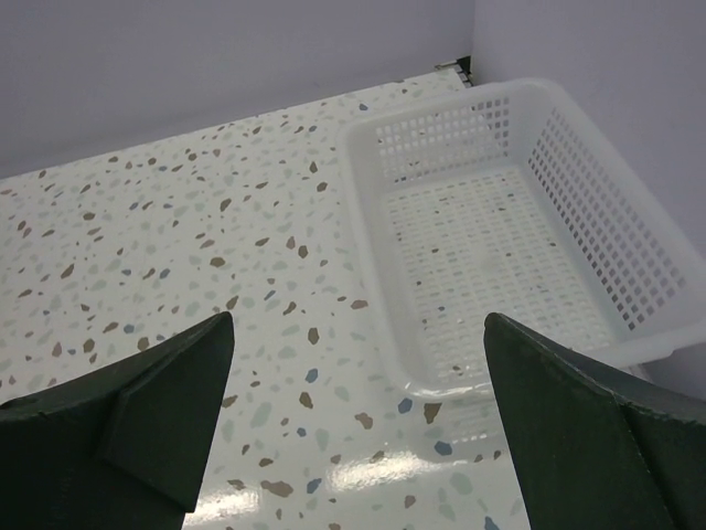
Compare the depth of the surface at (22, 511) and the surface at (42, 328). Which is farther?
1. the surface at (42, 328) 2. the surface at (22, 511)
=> 1
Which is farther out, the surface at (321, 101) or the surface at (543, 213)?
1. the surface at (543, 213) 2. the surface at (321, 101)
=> 2
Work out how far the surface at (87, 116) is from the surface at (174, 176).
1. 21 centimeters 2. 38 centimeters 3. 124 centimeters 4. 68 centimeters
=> 1
